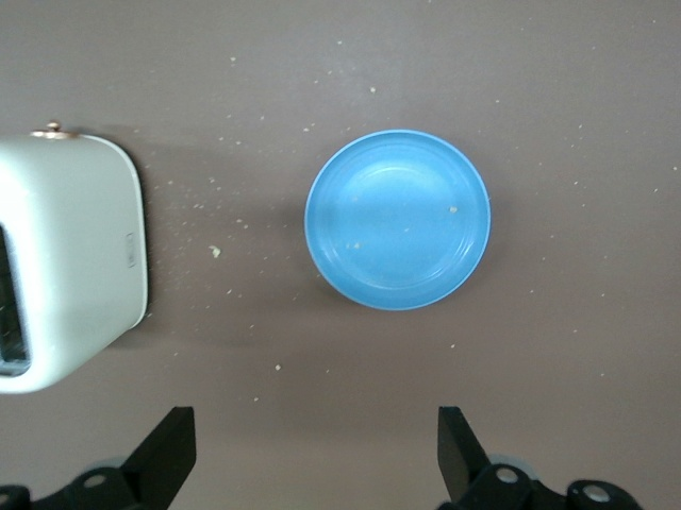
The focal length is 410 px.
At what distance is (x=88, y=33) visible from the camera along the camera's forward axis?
0.425 meters

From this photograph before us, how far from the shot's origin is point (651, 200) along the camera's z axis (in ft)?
1.471

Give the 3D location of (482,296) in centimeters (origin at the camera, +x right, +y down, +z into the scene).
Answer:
(16.5, 4.5, 49.0)

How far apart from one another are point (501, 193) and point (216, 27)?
348mm

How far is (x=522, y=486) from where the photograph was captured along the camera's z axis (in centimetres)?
9.9

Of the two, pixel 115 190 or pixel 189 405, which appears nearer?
pixel 115 190

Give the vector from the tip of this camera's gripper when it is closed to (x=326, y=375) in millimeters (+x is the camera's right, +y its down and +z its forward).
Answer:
(-13, 88, 367)

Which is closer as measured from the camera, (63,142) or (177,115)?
(63,142)

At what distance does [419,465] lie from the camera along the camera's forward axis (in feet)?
1.857

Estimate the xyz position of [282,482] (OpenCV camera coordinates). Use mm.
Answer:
(-88, 320, 586)

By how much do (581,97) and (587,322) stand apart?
0.259m

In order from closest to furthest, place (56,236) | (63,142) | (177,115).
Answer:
(56,236)
(63,142)
(177,115)

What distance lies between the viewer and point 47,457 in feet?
1.944

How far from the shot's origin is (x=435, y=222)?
459mm

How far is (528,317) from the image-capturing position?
49.5cm

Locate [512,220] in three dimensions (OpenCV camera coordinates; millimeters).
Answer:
(189, -44, 462)

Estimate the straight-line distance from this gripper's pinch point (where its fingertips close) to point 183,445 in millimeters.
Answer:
51

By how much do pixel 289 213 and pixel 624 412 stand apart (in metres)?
0.495

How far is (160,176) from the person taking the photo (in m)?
0.465

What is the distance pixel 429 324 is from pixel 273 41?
0.360 m

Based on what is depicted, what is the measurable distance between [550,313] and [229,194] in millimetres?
404

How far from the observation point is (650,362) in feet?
1.655

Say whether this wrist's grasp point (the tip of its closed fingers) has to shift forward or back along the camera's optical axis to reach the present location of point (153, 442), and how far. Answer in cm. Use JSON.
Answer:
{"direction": "back", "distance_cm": 4.2}

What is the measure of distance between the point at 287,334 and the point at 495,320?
10.04 inches

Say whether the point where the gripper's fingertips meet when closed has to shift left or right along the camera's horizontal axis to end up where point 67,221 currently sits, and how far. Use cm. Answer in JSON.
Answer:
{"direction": "left", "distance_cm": 22.6}

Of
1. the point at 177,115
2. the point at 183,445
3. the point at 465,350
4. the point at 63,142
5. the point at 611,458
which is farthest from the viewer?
the point at 611,458

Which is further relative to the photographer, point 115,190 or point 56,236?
point 115,190
